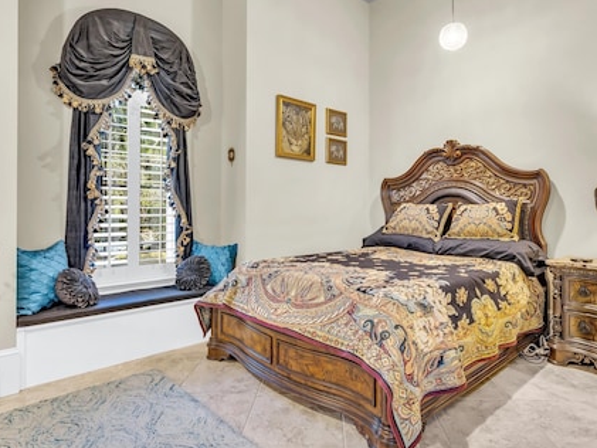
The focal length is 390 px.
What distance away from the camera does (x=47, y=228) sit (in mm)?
3047

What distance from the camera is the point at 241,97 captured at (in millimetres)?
3665

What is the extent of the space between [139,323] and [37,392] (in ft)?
2.41

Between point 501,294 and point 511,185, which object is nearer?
point 501,294

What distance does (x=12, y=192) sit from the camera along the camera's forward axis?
253 centimetres

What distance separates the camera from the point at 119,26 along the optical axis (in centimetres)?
317

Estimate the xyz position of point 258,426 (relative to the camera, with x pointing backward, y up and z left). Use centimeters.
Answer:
(-209, -105, 20)

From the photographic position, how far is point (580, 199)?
310 cm

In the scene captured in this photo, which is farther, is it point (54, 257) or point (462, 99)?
point (462, 99)

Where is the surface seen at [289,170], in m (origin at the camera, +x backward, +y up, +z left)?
(-3.99, 0.55, 0.08)

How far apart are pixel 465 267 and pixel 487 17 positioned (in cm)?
257

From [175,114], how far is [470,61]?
2.88 metres

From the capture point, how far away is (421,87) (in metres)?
4.18

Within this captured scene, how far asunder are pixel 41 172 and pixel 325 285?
234 cm

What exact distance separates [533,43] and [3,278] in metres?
4.45

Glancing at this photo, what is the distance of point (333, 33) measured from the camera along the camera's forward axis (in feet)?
14.3

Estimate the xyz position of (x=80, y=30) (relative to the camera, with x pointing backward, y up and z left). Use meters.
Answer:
(-3.00, 1.48, 1.66)

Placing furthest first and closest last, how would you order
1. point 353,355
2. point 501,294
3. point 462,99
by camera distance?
point 462,99
point 501,294
point 353,355

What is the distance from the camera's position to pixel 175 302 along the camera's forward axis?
10.8ft

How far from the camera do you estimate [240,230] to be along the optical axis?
3721 mm

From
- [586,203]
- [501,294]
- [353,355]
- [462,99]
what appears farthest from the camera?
[462,99]

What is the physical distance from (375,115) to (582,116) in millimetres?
2177
